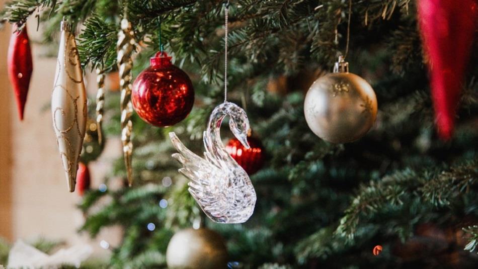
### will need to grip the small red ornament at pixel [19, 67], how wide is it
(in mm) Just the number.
21

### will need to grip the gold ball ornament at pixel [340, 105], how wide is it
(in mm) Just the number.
60

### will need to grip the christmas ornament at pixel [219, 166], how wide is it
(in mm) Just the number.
57

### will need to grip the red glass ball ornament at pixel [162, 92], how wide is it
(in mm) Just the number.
51

